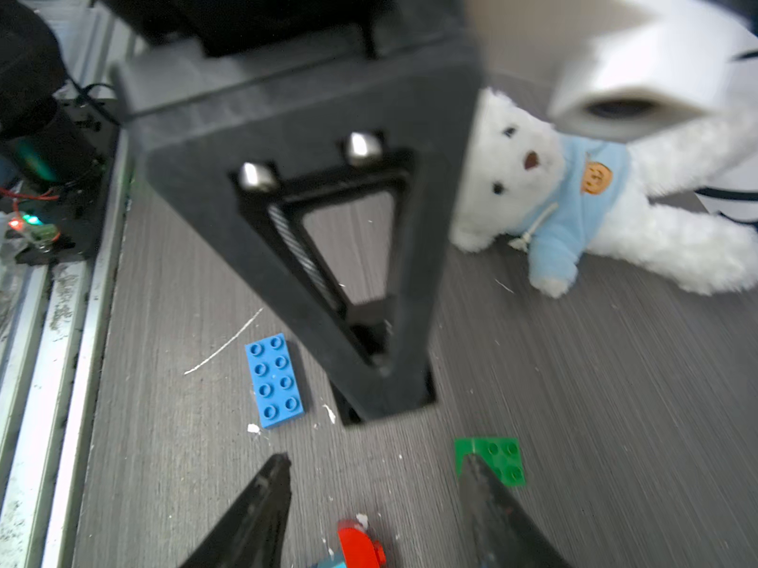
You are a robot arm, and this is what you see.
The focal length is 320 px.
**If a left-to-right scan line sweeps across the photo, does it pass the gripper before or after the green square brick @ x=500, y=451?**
Before

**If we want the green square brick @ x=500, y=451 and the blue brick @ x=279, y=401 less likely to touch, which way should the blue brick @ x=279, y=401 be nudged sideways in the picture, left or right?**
Left

